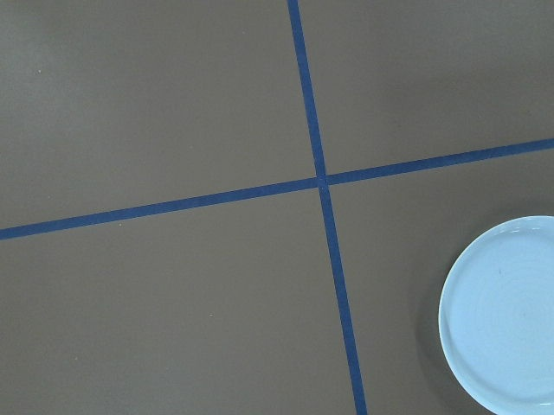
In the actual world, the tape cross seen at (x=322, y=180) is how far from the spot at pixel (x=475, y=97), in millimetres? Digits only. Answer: 164
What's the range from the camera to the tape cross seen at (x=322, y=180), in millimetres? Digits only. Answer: 383
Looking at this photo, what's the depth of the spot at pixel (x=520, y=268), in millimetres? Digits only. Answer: 372
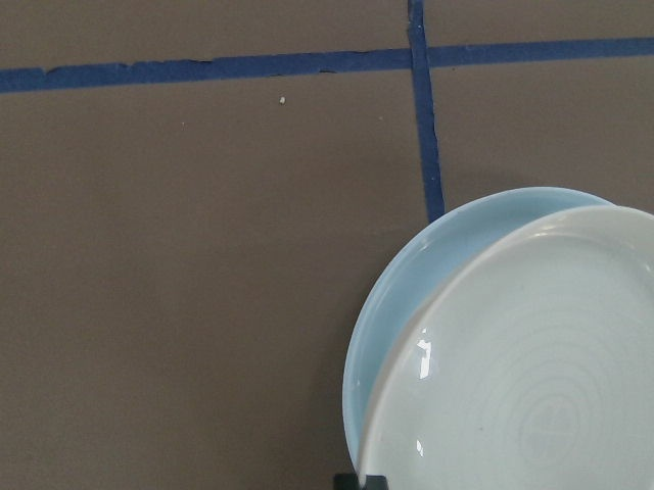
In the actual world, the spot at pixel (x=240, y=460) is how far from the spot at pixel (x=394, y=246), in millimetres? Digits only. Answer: 131
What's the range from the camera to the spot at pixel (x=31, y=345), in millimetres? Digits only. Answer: 215
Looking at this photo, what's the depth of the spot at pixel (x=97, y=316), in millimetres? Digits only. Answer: 221
